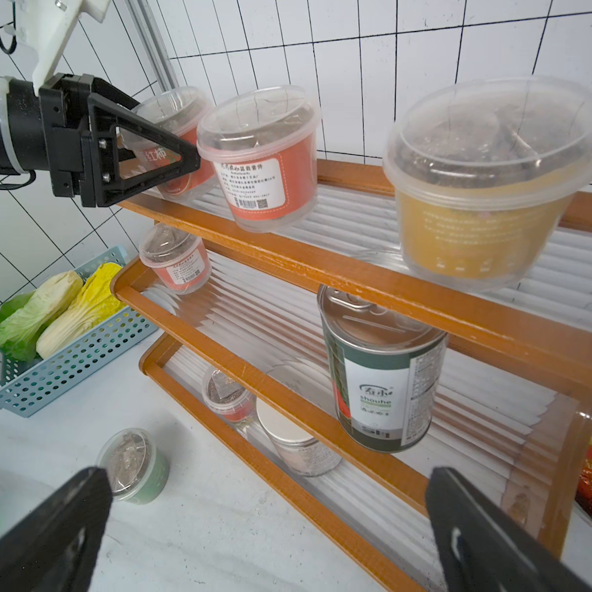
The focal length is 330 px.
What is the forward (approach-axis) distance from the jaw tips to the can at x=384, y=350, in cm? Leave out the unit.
8.2

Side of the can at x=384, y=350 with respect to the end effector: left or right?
right

